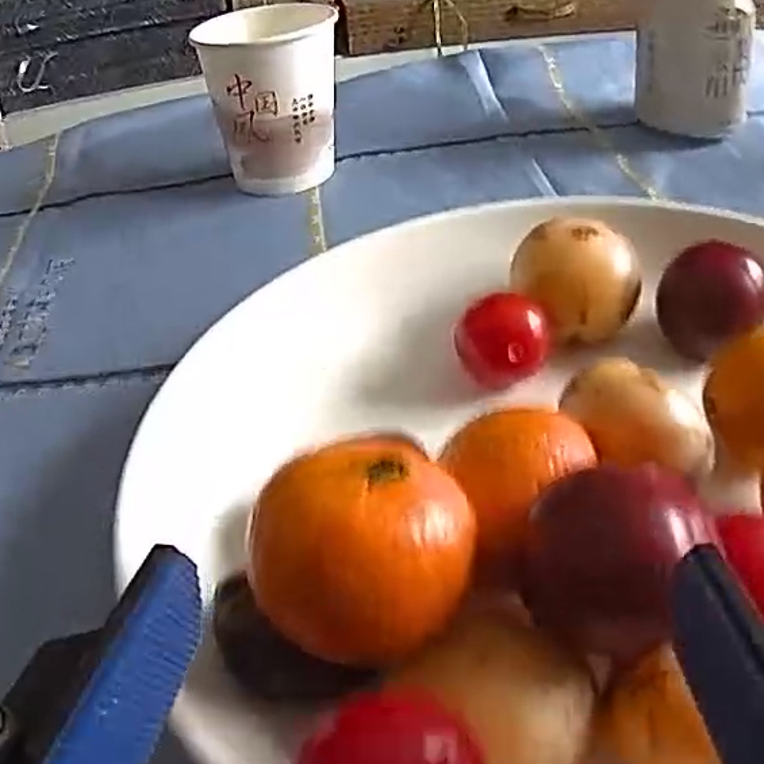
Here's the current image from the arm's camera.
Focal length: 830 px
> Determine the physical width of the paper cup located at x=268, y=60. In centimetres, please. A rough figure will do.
6 centimetres
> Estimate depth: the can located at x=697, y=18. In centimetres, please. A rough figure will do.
39 centimetres
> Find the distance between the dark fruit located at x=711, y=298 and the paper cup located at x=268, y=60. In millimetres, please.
225 millimetres
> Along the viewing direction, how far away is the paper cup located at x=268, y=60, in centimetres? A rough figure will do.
36 centimetres
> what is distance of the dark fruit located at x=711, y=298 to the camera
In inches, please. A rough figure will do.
10 inches
